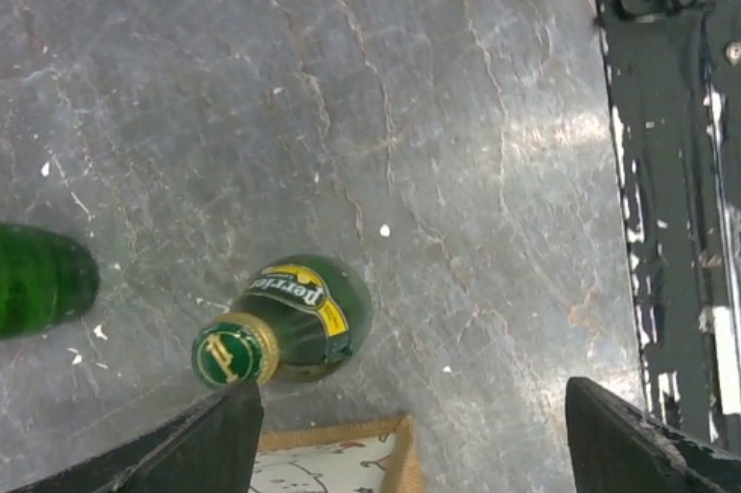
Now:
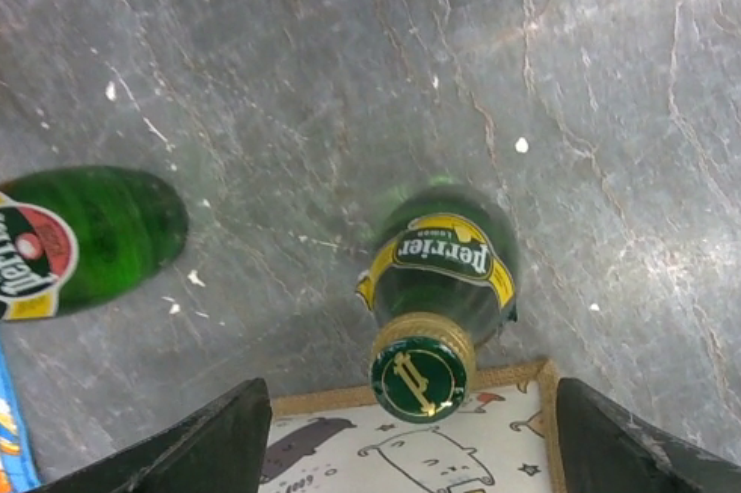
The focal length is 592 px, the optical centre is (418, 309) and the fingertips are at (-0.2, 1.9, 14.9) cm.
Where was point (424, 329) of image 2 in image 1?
[236, 320]
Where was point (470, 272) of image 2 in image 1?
[299, 302]
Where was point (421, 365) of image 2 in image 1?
[228, 344]
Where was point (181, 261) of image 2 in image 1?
[89, 316]
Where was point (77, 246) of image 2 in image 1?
out of view
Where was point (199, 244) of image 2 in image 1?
[107, 302]
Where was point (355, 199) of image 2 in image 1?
[246, 269]
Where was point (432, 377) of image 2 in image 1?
[236, 354]
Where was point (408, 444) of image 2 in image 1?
[264, 470]
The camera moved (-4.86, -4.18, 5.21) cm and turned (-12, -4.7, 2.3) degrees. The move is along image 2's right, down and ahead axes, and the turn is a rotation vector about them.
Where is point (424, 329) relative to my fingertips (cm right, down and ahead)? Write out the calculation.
In image 1: (236, 320)
Lens distortion: small
Corrected for the turn = (236, 320) rotated by (12, 4.7, -2.3) degrees = (284, 202)
Disparity in x = 284 - 424 = -140 px
Pixels from centre = 284 - 418 = -134 px
Depth = (focal length * move right - pixels from centre * move ahead) / disparity = (592 * (-4.86) - (-134) * 5.21) / (-140) = (-2877.12 - (-698.14)) / (-140) = -2178.98 / (-140) = 15.6 cm
Right of the camera = (x - centre x) * depth / focal length = (424 - 418) * 15.6 / 592 = 0.2 cm
Down from the camera = (y - centre y) * depth / focal length = (329 - 309) * 15.6 / 592 = 0.5 cm
From the fingertips = (right, down, depth) - fingertips = (0.2, 0.5, 15.6) - (-0.2, 1.9, 14.9) = (0.4, -1.4, 0.7) cm
Between the fingers? maybe
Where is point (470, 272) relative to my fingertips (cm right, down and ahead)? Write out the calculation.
In image 1: (299, 302)
Lens distortion: small
Corrected for the turn = (299, 302) rotated by (12, 4.7, -2.3) degrees = (344, 181)
Disparity in x = 344 - 470 = -126 px
Pixels from centre = 344 - 418 = -74 px
Depth = (focal length * move right - pixels from centre * move ahead) / disparity = (592 * (-4.86) - (-74) * 5.21) / (-126) = (-2877.12 - (-385.54)) / (-126) = -2491.58 / (-126) = 19.8 cm
Right of the camera = (x - centre x) * depth / focal length = (470 - 418) * 19.8 / 592 = 1.7 cm
Down from the camera = (y - centre y) * depth / focal length = (272 - 309) * 19.8 / 592 = -1.2 cm
From the fingertips = (right, down, depth) - fingertips = (1.7, -1.2, 19.8) - (-0.2, 1.9, 14.9) = (1.9, -3.1, 4.9) cm
Between the fingers? no
